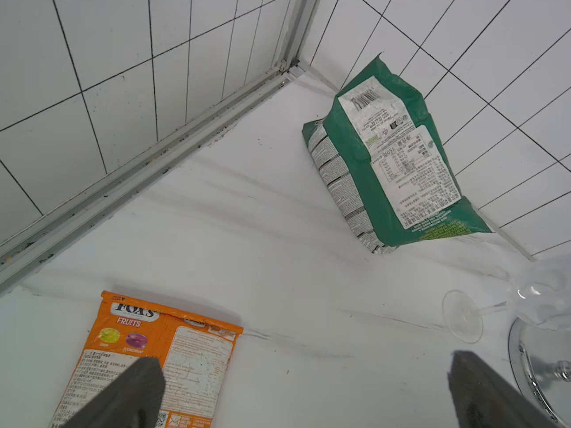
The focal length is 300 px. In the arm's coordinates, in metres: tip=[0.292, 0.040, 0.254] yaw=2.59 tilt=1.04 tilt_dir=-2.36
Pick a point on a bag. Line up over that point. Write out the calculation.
Bag: pixel (375, 144)
Where the gripper would land: (205, 377)
Offset right in the image ≈ 0.163 m
Offset up in the image ≈ 0.235 m
Image right, in the arm's axes = (cos(yaw), sin(yaw)) = (cos(2.59), sin(2.59)) = (-0.852, 0.524)
Image up, in the arm's axes = (-sin(yaw), cos(yaw)) = (-0.524, -0.852)
Move = offset right × image right + offset up × image up = 0.163 × (-0.852, 0.524) + 0.235 × (-0.524, -0.852) = (-0.262, -0.115) m
New position = tip + move = (0.292, 0.040) + (-0.262, -0.115) = (0.030, -0.075) m
Length of the move = √((-0.262)² + (-0.115)²) = 0.286 m
Lined up to begin with (within 0.02 m)? 0.286 ≥ 0.02, so no
